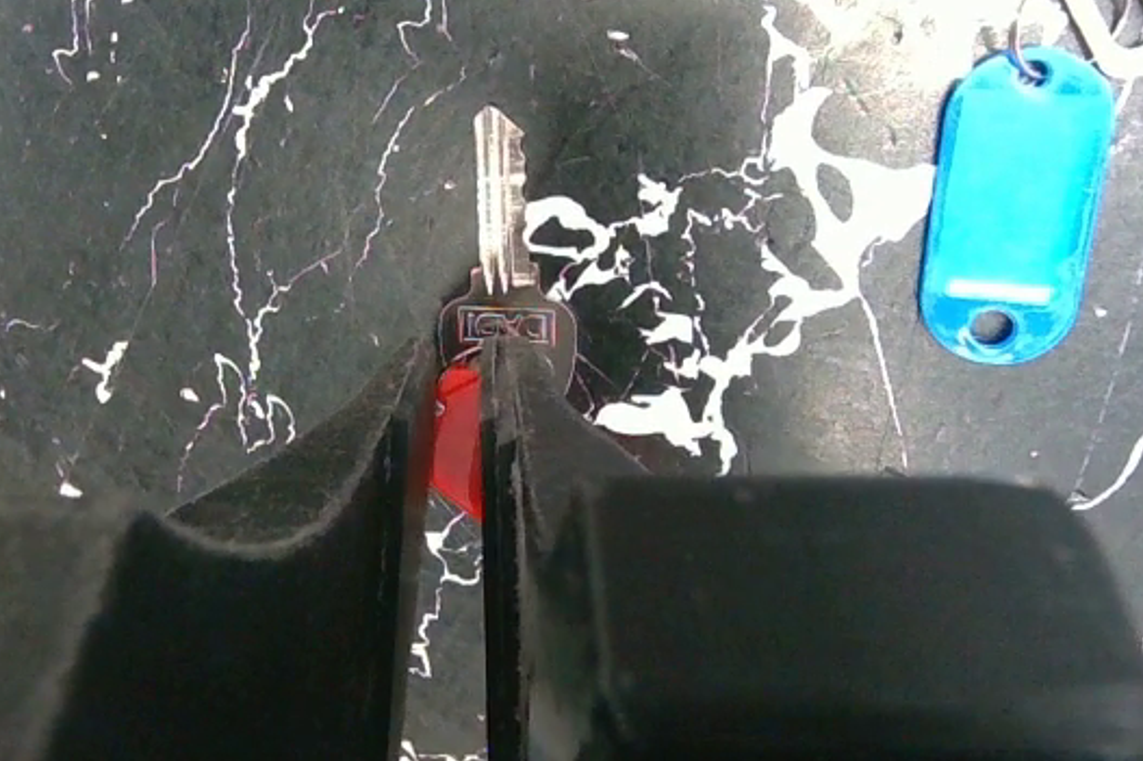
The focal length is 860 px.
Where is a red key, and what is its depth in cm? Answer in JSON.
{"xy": [456, 460], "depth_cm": 15.3}
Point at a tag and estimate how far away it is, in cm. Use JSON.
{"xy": [1026, 146], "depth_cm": 12.5}
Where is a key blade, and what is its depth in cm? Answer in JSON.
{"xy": [499, 163], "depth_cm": 14.8}
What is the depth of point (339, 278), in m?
0.161
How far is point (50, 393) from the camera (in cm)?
18.3
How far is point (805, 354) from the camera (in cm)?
14.4
